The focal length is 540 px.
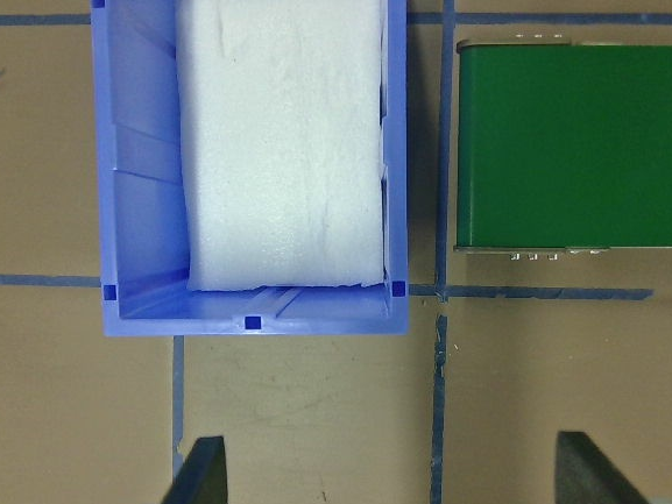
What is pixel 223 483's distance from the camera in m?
0.14

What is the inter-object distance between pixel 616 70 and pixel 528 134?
3.08 inches

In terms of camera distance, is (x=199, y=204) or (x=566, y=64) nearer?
(x=566, y=64)

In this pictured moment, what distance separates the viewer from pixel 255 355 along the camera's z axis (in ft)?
1.62

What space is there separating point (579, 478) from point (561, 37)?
0.43 metres

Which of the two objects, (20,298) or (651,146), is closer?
(651,146)

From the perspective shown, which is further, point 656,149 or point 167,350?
point 167,350

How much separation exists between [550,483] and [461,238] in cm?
25.1

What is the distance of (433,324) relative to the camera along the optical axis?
18.97 inches

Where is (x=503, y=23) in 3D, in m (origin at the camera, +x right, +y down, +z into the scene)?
(0.145, -0.197, 0.464)

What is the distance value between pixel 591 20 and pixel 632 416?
348 mm

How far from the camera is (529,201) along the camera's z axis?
397 mm

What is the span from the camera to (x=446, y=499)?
0.49m

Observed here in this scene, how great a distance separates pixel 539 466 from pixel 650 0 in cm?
41.7

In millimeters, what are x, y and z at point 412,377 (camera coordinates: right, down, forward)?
(69, 113, 486)

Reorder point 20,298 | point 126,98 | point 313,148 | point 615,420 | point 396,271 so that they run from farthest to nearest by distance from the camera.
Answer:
point 20,298 > point 615,420 > point 313,148 > point 126,98 > point 396,271

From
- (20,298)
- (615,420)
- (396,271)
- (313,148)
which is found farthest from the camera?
(20,298)

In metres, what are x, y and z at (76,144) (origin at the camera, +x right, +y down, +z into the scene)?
(-0.236, -0.098, 0.495)

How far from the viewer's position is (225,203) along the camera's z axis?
45.2 cm

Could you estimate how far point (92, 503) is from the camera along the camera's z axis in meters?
0.51

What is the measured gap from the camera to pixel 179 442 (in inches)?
19.83

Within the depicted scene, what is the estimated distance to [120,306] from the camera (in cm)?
35.8

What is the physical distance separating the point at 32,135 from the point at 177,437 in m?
0.31
